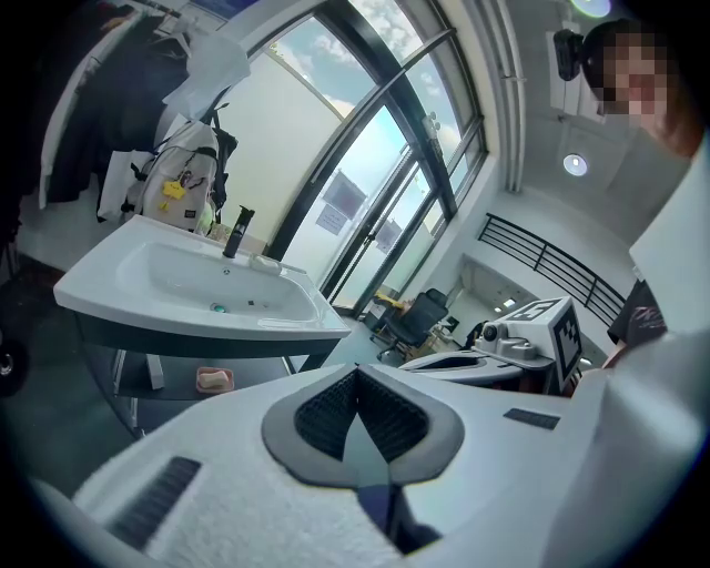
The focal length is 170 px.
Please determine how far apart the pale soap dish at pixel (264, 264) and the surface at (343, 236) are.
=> 1.31 m
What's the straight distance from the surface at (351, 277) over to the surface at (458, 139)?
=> 2.96 m
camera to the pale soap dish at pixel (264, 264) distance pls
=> 0.56 m
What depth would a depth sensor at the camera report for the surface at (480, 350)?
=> 0.15 m
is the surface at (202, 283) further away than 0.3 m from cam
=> Yes
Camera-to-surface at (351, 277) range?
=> 2.18 m
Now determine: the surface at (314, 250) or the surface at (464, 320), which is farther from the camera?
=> The surface at (464, 320)
